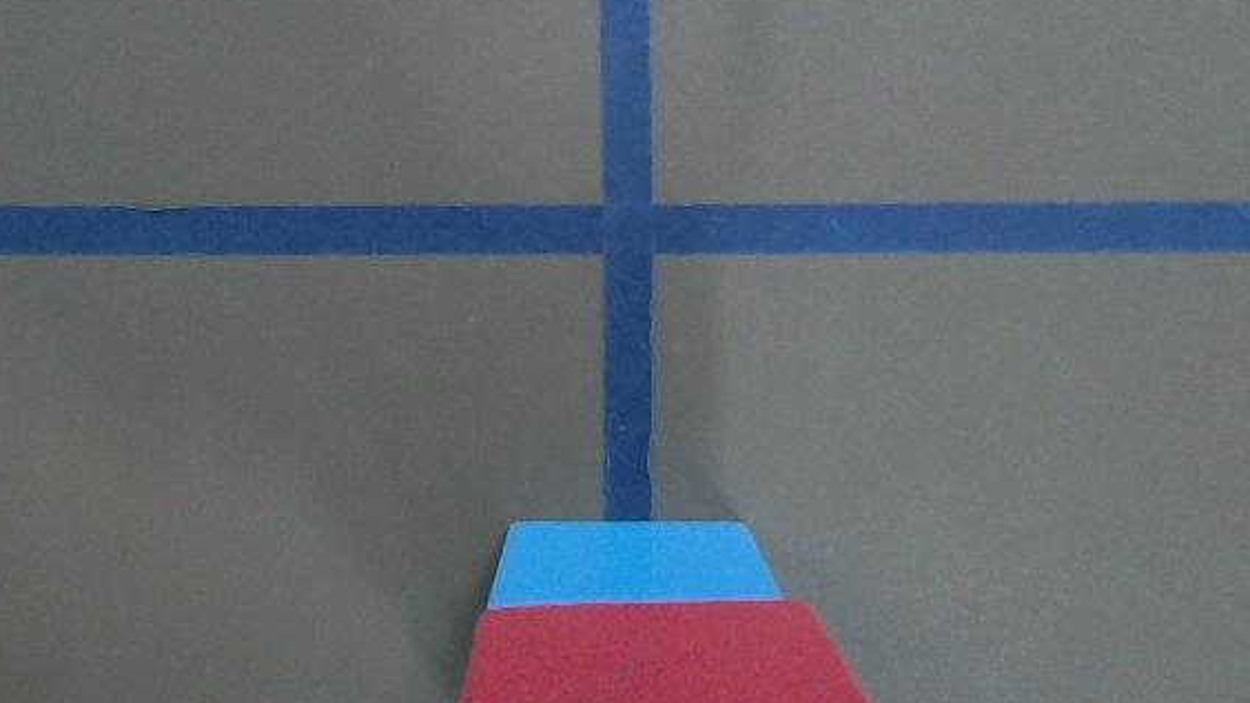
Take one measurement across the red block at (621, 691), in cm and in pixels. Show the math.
Actual size ~ 5.1 cm
Edges: (466, 691), (861, 691)
Size in pixels = 861 - 466 = 395 px
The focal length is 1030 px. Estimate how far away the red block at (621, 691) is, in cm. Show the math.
Distance = focal length * actual size / size in pixels = 1030 * 5.1 / 395 = 13.3 cm
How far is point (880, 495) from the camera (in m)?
0.21
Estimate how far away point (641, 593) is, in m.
0.17
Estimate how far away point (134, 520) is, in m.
0.21
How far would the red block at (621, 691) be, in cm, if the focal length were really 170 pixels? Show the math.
Distance = focal length * actual size / size in pixels = 170 * 5.1 / 395 = 2.2 cm
